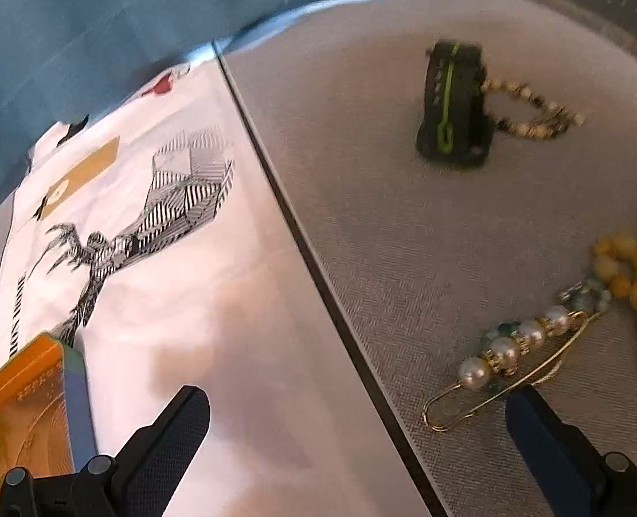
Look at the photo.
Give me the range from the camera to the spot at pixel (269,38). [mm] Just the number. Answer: 346
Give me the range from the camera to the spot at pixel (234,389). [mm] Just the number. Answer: 141
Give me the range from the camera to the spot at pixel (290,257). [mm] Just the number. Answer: 169
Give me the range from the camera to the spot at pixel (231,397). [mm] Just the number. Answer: 139
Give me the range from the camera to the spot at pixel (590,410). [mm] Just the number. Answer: 96
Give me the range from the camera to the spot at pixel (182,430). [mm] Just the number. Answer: 88
